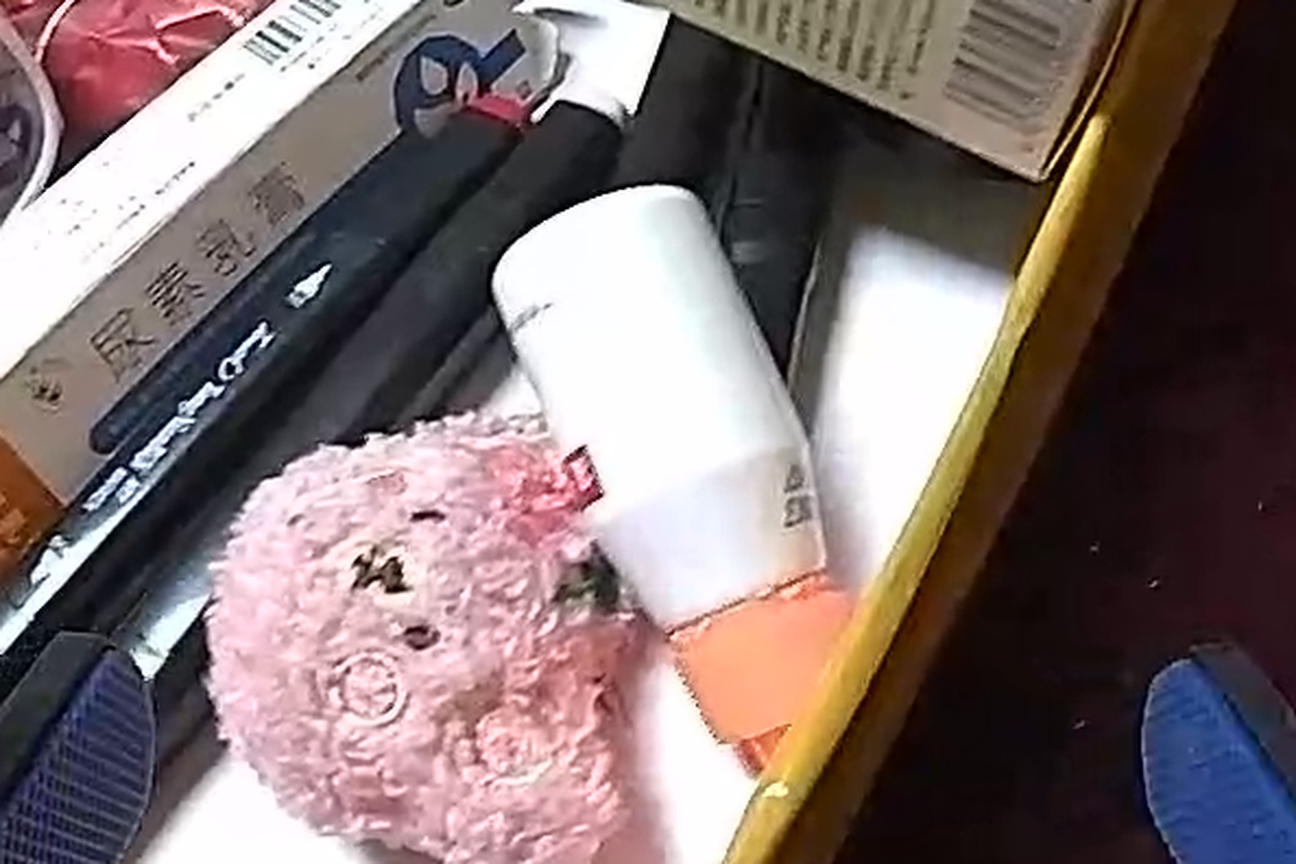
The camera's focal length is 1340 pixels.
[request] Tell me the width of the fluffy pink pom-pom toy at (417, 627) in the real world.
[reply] The fluffy pink pom-pom toy at (417, 627) has a width of 4.7 cm.
